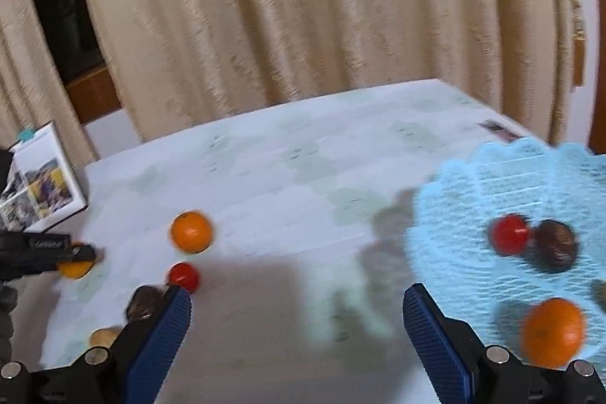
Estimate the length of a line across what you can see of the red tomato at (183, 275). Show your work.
Physical size ≈ 2.5 cm
Edges: (169, 270), (200, 282)
Apparent size = √((200 - 169)² + (282 - 270)²) = 33 px
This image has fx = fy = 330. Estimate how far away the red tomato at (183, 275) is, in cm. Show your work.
Depth = focal length × physical size / apparent size = 330 × 2.5 / 33 = 25.0 cm
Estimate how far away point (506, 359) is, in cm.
6.4
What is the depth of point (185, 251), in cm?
27.5
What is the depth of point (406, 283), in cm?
20.5
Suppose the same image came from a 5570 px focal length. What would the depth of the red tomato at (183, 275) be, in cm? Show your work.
Depth = focal length × physical size / apparent size = 5570 × 2.5 / 33 = 422.0 cm
